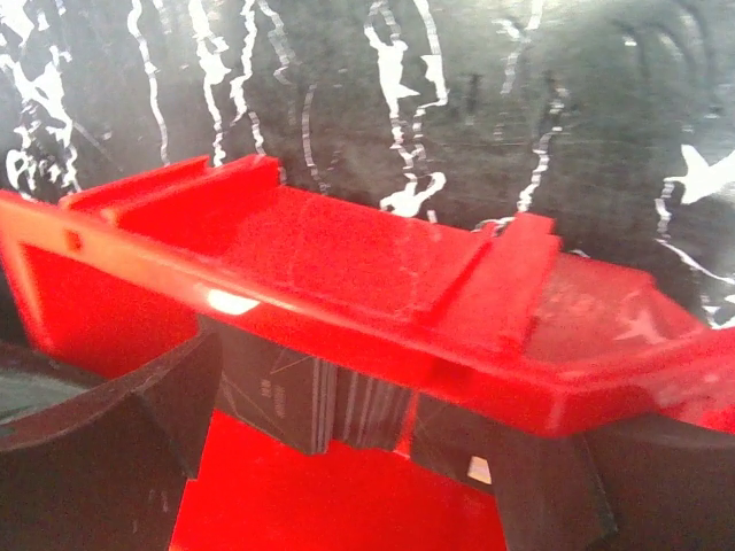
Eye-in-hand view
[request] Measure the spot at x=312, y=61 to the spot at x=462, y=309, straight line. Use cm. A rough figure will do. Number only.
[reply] 10
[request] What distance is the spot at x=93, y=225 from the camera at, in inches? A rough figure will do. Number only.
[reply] 4
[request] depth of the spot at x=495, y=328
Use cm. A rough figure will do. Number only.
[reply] 9
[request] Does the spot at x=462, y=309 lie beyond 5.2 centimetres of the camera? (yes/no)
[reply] Yes
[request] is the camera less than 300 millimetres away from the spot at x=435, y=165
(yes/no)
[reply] Yes
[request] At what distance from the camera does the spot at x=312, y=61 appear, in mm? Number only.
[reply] 154
